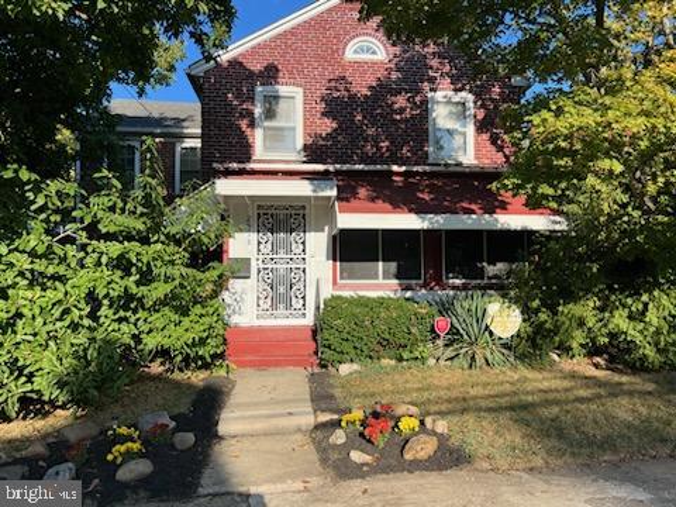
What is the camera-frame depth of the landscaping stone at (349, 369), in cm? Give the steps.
Edges: (337, 371), (360, 365)
Real size parallel to the image plane ~ 33.7 cm
Size in pixels = sqrt((360 - 337)**2 + (371 - 365)**2) = 24 px
Focal length ~ 660 px
Distance = focal length * real size / size in pixels = 660 * 33.7 / 24 = 926.8 cm
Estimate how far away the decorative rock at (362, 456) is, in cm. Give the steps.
Edges: (348, 452), (374, 463)
Real size parallel to the image plane ~ 24.3 cm
Size in pixels = sqrt((374 - 348)**2 + (463 - 452)**2) = 28 px
Distance = focal length * real size / size in pixels = 660 * 24.3 / 28 = 572.8 cm
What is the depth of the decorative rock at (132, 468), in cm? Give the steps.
Edges: (115, 476), (153, 464)
Real size parallel to the image plane ~ 33.6 cm
Size in pixels = sqrt((153 - 115)**2 + (476 - 464)**2) = 40 px
Distance = focal length * real size / size in pixels = 660 * 33.6 / 40 = 554.4 cm
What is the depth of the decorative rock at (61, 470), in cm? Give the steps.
Edges: (44, 474), (75, 474)
Real size parallel to the image plane ~ 25.9 cm
Size in pixels = 75 - 44 = 31 px
Distance = focal length * real size / size in pixels = 660 * 25.9 / 31 = 551.4 cm
